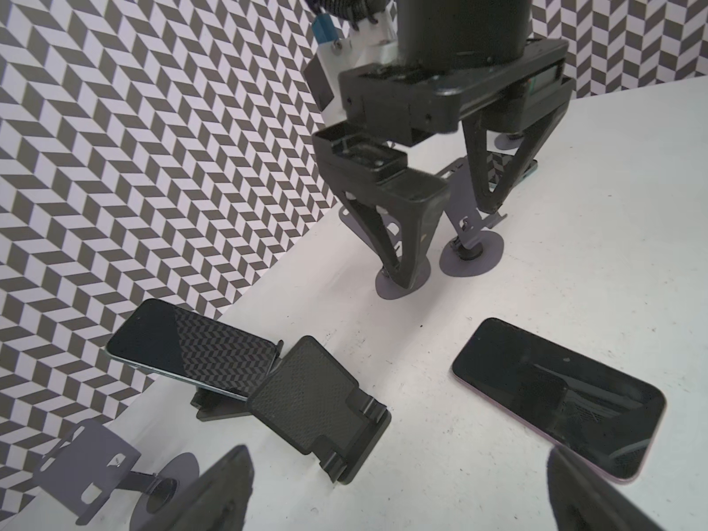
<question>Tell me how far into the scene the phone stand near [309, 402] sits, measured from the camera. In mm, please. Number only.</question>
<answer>243</answer>
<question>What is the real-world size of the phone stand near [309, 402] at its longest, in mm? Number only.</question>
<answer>108</answer>
